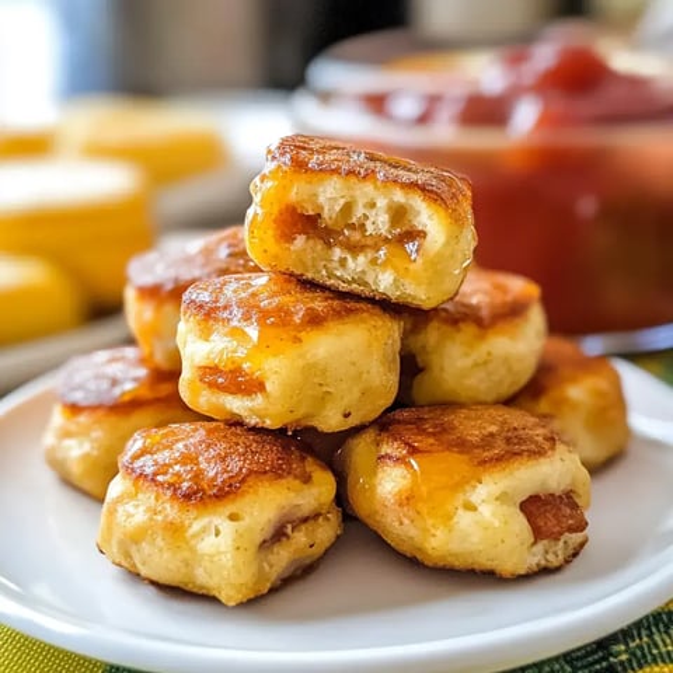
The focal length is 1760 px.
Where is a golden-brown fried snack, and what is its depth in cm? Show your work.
Position in the image: (470, 490)
Endpoints: (338, 459), (582, 512)
Size in pixels = √((582 - 338)² + (512 - 459)²) = 250 px
Physical size ≈ 5.2 cm
Depth = focal length · physical size / size in pixels = 1760 · 5.2 / 250 = 36.6 cm
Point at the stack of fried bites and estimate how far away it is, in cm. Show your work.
Position in the image: (337, 389)
Endpoints: (55, 410), (614, 372)
Size in pixels = √((614 - 55)² + (410 - 372)²) = 560 px
Physical size ≈ 12.0 cm
Depth = focal length · physical size / size in pixels = 1760 · 12.0 / 560 = 37.7 cm
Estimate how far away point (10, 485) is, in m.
0.41
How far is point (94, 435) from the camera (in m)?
0.41
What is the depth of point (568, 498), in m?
0.38
